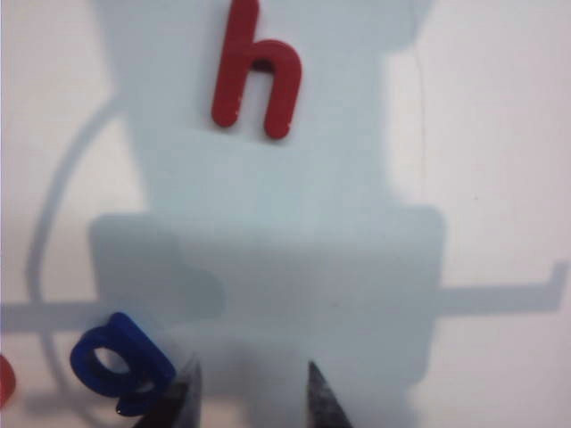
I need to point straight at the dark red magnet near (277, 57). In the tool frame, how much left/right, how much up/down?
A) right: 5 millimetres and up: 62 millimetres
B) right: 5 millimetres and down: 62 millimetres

A) right: 5 millimetres and up: 62 millimetres

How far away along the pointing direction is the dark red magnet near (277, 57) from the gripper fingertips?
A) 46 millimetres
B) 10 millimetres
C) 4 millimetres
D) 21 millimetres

A) 46 millimetres

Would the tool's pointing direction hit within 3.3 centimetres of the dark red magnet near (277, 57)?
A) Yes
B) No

B) No

